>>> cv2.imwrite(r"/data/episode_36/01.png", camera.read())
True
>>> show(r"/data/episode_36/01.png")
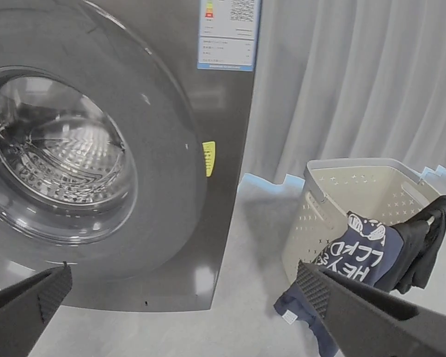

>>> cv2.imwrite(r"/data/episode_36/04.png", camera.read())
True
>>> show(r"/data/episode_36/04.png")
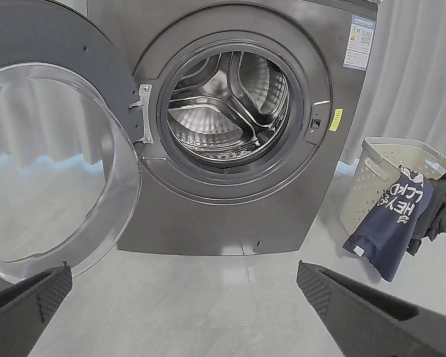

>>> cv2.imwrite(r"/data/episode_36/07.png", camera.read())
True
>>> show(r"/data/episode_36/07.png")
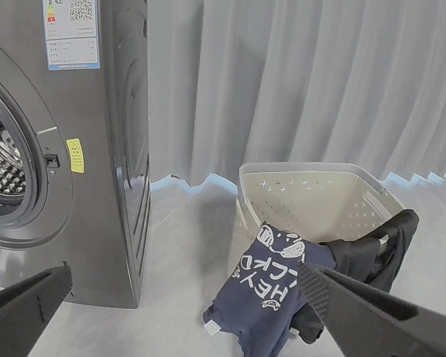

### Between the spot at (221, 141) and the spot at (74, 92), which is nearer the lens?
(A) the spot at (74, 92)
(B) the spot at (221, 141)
(A) the spot at (74, 92)

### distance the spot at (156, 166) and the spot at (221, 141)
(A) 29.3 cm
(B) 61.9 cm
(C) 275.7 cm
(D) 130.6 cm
(A) 29.3 cm

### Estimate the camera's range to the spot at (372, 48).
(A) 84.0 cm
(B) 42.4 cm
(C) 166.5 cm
(A) 84.0 cm

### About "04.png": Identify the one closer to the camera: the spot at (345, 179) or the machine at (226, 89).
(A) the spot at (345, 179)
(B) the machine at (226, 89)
(B) the machine at (226, 89)

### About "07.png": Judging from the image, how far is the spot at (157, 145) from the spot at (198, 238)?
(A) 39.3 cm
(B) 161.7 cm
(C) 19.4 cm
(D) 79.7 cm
(A) 39.3 cm

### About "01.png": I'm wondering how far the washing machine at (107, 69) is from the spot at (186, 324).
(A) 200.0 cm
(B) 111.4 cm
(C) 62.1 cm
(C) 62.1 cm

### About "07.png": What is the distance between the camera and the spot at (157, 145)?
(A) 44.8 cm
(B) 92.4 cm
(B) 92.4 cm

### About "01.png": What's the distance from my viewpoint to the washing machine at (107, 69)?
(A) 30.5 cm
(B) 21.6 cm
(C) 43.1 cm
(B) 21.6 cm

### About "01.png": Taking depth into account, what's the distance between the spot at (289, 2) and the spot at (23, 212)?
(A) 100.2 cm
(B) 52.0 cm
(A) 100.2 cm

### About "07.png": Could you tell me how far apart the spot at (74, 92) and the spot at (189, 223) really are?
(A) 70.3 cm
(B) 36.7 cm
(A) 70.3 cm

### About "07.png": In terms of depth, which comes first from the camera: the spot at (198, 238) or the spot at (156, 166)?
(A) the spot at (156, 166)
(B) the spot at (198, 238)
(B) the spot at (198, 238)

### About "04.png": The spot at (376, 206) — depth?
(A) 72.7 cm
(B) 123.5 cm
(A) 72.7 cm

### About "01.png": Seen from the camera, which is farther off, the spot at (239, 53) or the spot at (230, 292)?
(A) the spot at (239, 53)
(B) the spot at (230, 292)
(B) the spot at (230, 292)

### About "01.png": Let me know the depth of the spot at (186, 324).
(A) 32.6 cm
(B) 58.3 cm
(B) 58.3 cm

